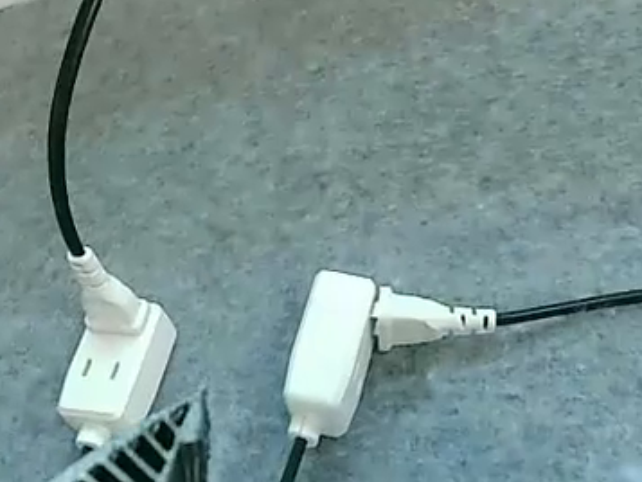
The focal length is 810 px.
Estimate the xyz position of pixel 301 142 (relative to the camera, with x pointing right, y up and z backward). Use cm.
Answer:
(-0.9, 4.2, -35.7)

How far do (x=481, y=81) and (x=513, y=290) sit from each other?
10.9 cm

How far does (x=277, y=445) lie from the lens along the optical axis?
26.8cm

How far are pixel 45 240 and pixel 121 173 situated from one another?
0.046 meters

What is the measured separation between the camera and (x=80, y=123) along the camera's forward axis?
0.403m

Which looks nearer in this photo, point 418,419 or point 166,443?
point 166,443

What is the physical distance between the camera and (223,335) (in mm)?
301

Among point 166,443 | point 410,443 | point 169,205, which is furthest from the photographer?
point 169,205

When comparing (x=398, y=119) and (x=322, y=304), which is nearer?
(x=322, y=304)

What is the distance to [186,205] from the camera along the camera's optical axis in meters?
0.349

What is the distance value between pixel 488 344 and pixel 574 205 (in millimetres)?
65

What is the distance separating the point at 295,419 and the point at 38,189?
0.195 metres

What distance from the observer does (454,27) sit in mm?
383

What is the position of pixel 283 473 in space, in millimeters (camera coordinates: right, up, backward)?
(-11, -72, -247)

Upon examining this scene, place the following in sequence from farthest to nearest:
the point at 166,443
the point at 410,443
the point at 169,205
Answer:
the point at 169,205, the point at 410,443, the point at 166,443

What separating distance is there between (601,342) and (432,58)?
0.521 ft

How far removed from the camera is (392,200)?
1.066 feet

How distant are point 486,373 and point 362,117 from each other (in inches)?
5.35

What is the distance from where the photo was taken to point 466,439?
25.6 centimetres

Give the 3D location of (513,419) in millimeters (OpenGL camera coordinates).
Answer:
(59, -56, -257)

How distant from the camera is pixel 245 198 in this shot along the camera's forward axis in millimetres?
344

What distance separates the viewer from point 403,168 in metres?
0.335

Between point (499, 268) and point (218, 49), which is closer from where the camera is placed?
point (499, 268)
